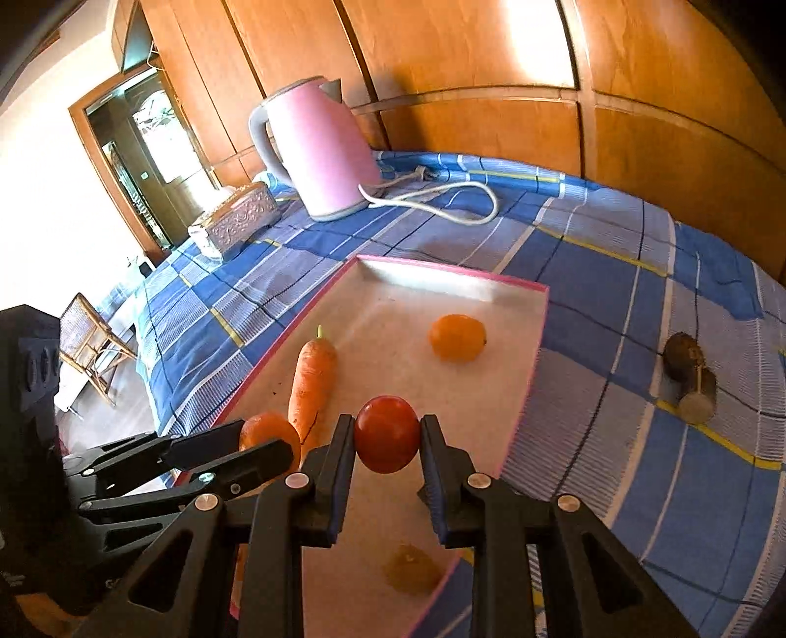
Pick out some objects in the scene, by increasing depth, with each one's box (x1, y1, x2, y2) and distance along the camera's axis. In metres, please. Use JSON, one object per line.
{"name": "orange carrot", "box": [288, 326, 337, 446], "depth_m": 0.205}
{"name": "white tray", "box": [216, 256, 548, 638], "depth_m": 0.269}
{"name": "pink electric kettle", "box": [249, 77, 381, 221], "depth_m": 0.353}
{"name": "silver tissue box", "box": [188, 183, 281, 262], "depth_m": 0.474}

